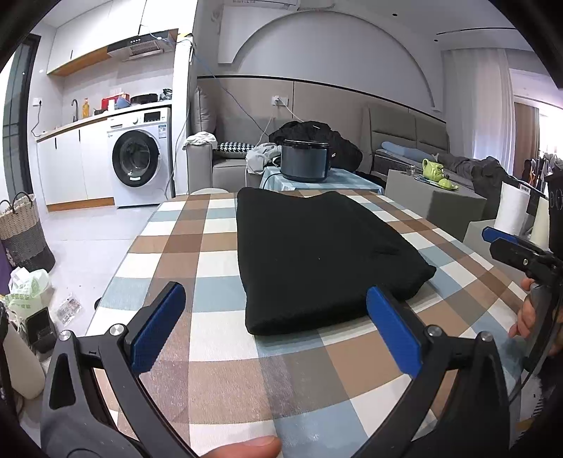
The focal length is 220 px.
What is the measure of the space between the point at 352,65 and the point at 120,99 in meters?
3.23

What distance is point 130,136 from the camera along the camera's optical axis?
161.1 centimetres

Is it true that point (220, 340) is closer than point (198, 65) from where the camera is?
Yes

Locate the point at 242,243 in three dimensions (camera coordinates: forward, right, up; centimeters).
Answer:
(37.3, -5.5, -4.1)

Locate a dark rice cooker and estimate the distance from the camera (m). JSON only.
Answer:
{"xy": [304, 162], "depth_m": 1.203}

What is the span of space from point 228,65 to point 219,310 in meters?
3.01

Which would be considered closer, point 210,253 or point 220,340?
point 220,340

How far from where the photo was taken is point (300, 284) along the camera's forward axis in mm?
273

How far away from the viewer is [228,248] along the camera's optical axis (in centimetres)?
38.5

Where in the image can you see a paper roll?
(510, 204)

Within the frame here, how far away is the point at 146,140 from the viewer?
1.64 m

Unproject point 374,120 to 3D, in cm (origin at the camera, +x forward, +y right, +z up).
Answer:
(279.4, 151.8, 152.0)

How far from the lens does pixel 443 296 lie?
0.846 feet

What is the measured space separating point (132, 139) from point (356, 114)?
298.8 centimetres

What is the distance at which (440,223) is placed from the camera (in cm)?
76.8

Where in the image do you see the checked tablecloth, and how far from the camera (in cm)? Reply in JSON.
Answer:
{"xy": [218, 352], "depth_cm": 19.2}

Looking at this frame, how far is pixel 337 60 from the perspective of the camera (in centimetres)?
251.6

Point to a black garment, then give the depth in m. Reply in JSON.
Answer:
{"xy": [316, 254], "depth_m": 0.339}

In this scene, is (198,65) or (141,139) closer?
(141,139)

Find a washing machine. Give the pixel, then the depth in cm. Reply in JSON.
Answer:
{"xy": [140, 165], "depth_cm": 178.9}

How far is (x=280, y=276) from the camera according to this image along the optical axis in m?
0.29

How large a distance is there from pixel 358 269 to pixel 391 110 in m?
3.58
